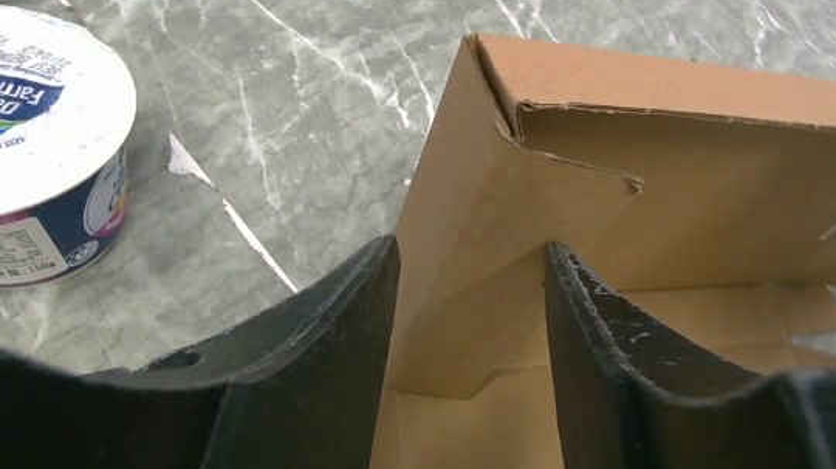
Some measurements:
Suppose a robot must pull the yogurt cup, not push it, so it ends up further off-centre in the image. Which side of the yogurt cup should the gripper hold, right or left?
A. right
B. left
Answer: B. left
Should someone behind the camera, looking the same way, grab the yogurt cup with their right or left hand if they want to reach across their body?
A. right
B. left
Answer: A. right
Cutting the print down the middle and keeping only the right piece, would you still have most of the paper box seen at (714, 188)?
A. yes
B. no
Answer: A. yes
